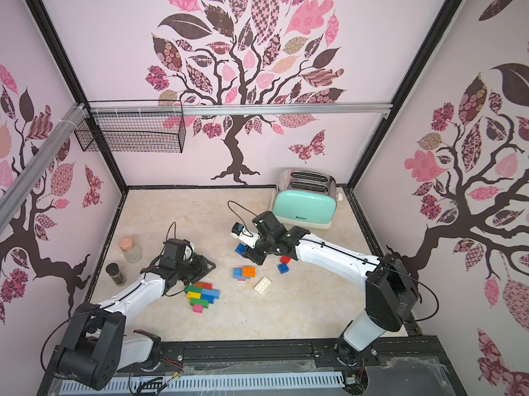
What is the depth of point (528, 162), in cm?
54.3
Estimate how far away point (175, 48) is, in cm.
79.6
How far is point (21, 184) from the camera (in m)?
0.625
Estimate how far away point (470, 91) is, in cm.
67.1
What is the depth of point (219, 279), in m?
0.920
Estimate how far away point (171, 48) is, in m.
0.796
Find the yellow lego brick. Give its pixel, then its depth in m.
(190, 295), 0.853 m
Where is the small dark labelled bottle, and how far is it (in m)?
(112, 269), 0.838 m
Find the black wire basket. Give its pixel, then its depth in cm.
(106, 127), 96.7 cm
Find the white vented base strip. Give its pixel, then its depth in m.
(176, 383), 0.708 m
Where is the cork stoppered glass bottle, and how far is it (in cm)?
(132, 252), 91.7 cm
